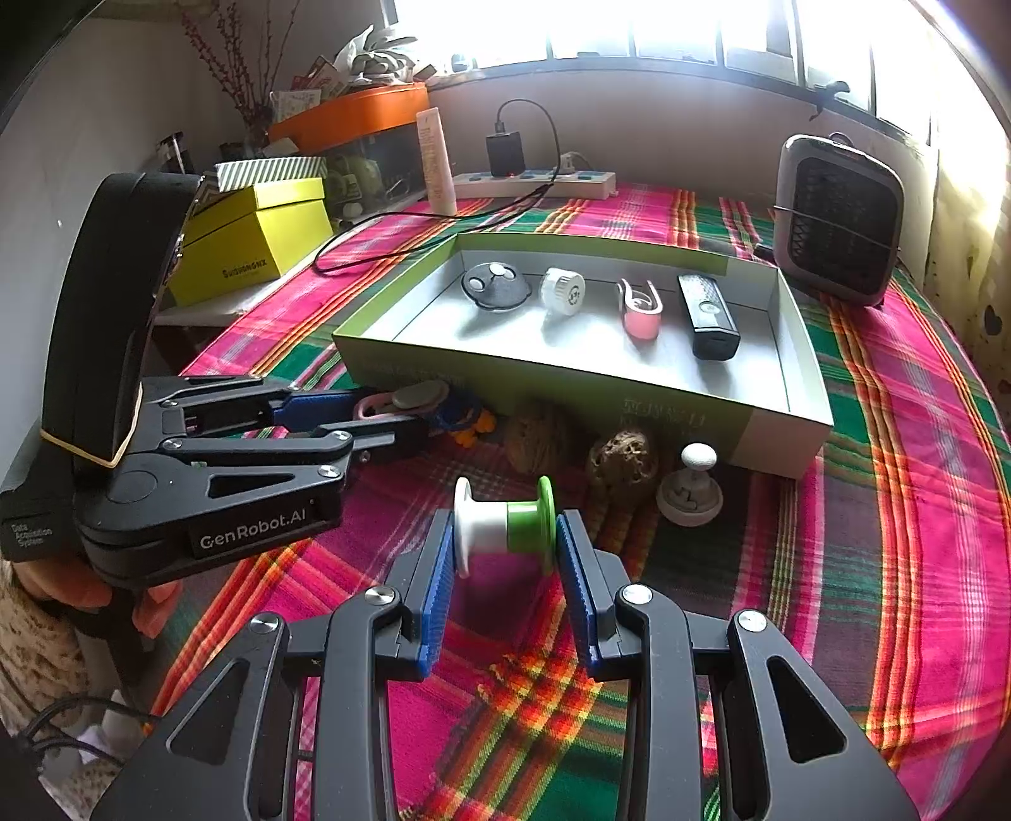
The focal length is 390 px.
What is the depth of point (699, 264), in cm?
21.9
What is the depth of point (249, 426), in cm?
15.0
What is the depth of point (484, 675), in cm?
10.7
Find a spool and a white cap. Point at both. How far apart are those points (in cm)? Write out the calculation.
Spool: pixel (500, 528), depth ≈ 11.4 cm
White cap: pixel (563, 289), depth ≈ 21.5 cm
Offset across the image ≈ 11.5 cm
Depth offset = 21.5 − 11.4 = 10.1 cm
Distance = √(offset across the image² + depth offset²) = √(11.5² + 10.1²) = 15.3 cm
